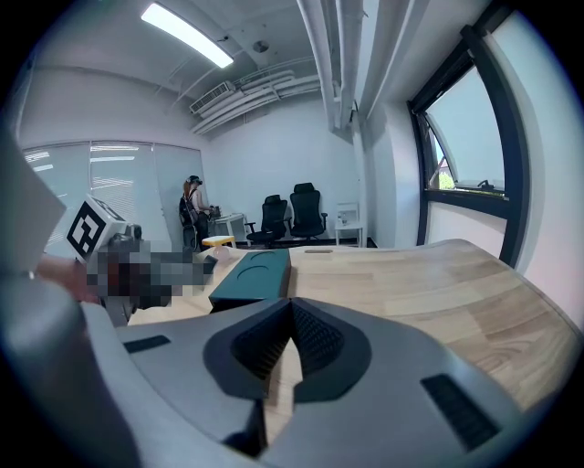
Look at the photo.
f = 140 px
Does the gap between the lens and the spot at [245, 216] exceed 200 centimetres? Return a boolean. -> True
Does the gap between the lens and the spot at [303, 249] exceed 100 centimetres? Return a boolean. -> False
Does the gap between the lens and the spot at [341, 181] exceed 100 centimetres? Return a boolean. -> True
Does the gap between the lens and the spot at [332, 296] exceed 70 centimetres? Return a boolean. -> False
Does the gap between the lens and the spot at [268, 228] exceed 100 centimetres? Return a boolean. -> True
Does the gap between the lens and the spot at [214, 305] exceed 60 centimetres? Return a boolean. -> False
